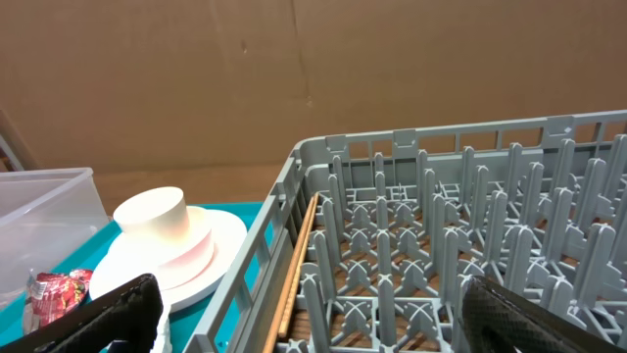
further back: pixel (163, 71) or pixel (510, 95) ... pixel (163, 71)
camera range to pixel (102, 230) (centimetres) ... 48.6
farther of pixel (20, 42) and pixel (404, 65) ... pixel (20, 42)
pixel (355, 177) camera range (centimetres) ... 46.9
pixel (404, 65) to pixel (154, 301) straight line (centimetres) ... 53.2
